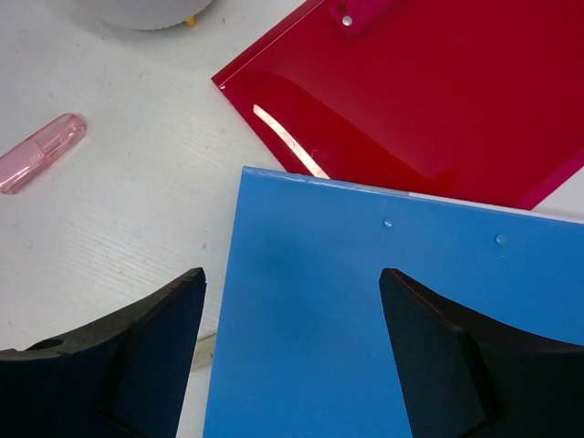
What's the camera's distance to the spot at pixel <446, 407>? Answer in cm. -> around 8.6 cm
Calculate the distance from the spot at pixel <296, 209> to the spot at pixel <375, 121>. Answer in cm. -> around 9.6 cm
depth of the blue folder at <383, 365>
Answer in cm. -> around 27.2 cm
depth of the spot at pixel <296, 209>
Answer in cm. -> around 26.8 cm
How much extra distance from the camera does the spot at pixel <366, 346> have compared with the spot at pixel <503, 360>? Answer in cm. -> around 20.8 cm
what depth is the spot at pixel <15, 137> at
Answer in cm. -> around 29.0 cm
